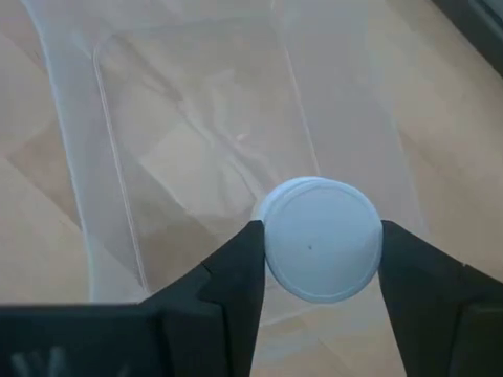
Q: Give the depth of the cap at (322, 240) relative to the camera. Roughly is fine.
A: 4 inches.
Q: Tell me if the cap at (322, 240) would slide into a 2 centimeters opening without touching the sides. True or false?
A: False.
